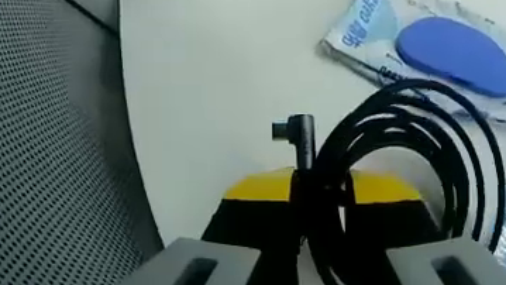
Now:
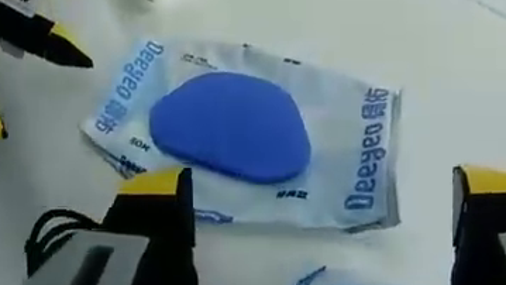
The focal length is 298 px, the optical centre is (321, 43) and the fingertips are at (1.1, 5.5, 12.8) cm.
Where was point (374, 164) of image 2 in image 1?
out of view
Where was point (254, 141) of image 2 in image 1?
[483, 66]
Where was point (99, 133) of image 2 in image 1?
[347, 47]
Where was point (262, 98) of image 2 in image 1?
[480, 40]
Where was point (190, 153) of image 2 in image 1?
[436, 68]
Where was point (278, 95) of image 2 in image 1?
[489, 40]
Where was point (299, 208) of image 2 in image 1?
out of view
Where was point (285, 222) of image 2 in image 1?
out of view
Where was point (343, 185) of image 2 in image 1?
out of view
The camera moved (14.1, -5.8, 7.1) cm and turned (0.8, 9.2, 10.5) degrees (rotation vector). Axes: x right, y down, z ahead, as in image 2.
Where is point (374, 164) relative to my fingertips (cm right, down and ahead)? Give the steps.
Same point in image 1: out of view, so can't triangulate
Depth ≈ 15.3 cm
Right of the camera ≈ 2.9 cm
Down from the camera ≈ 6.7 cm
Offset = (right, down, depth) - fingertips = (2.9, 6.7, 15.3) - (1.1, 5.5, 12.8) = (1.8, 1.2, 2.5) cm
Between the fingers? no
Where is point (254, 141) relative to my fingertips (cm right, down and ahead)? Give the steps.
Same point in image 1: (483, 66)
Lens distortion: too large to triangulate
Depth ≈ 17.0 cm
Right of the camera ≈ -4.1 cm
Down from the camera ≈ 5.9 cm
Offset = (right, down, depth) - fingertips = (-4.1, 5.9, 17.0) - (1.1, 5.5, 12.8) = (-5.2, 0.4, 4.2) cm
Between the fingers? no
